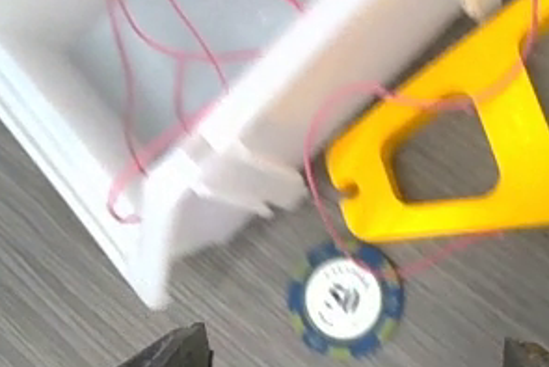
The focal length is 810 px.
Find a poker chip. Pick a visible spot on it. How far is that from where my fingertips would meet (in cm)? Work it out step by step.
Where the fingertips would meet: at (350, 353), depth ≈ 14.9 cm
Poker chip: at (343, 291), depth ≈ 27.3 cm
Forward = object depth − fingertip depth = 27.3 − 14.9 = 12.4 cm
Right of the fingertips ≈ -0.5 cm
Down from the fingertips ≈ -0.7 cm
Total distance = √(forward² + right² + down²) = √(12.4² + (-0.5)² + (-0.7)²) = 12.4 cm
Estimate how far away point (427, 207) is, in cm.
25.5
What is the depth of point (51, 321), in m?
0.304
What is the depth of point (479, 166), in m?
0.265
